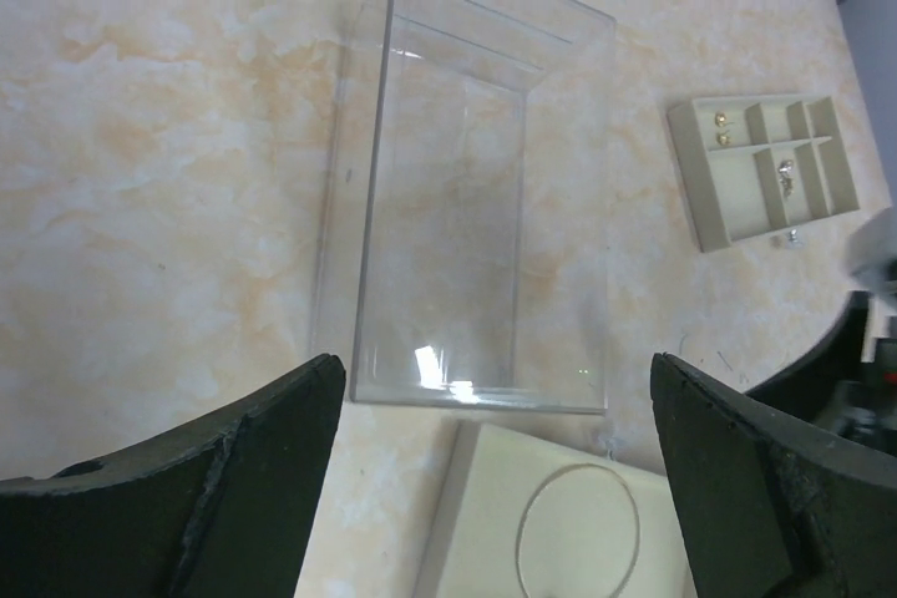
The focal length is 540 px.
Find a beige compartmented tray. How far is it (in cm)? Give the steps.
Location: (781, 127)
Edges: (746, 96), (780, 229)
Apparent span = √((780 - 746)² + (229 - 96)²) = 137 px
Real span ≈ 13.4 cm
Depth = focal length · real span / apparent span = 540 · 13.4 / 137 = 52.8 cm
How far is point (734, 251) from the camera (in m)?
0.51
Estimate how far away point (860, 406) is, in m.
0.23
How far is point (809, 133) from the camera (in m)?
0.56
